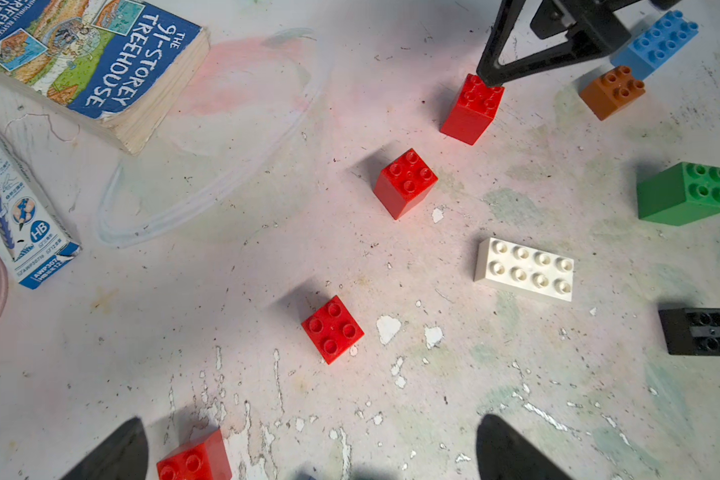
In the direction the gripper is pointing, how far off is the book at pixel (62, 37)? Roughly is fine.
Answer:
29 cm.
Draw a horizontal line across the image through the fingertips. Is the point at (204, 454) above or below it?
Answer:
Below.
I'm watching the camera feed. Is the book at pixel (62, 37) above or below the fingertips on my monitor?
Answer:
Above.
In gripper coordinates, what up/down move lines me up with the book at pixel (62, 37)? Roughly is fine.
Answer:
Up: 10 cm.
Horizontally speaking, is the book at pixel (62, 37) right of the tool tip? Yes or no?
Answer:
No.
